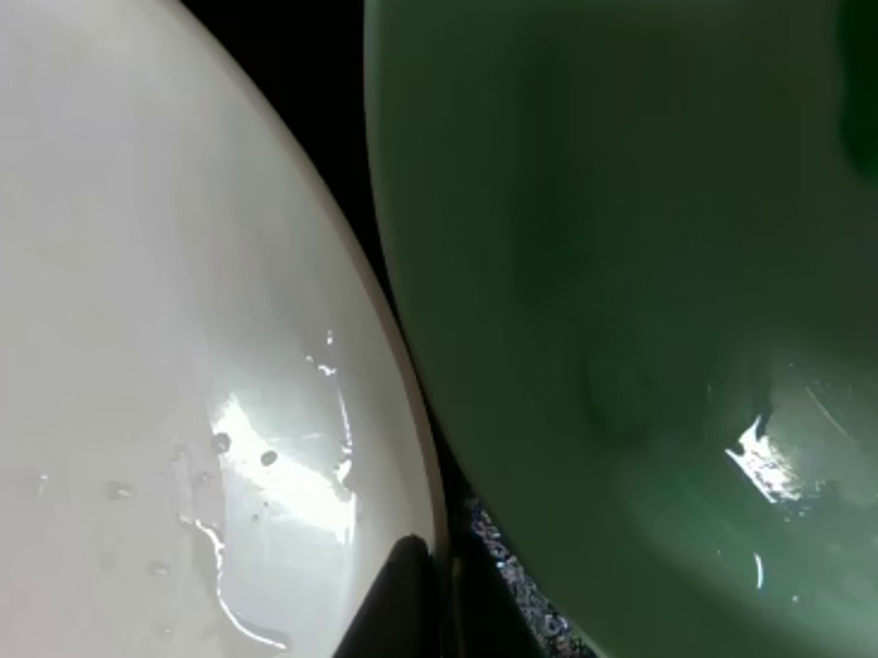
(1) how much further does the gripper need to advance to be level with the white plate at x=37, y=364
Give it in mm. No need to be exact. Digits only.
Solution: 31
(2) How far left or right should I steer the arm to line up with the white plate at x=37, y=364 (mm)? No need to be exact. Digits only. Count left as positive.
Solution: 59
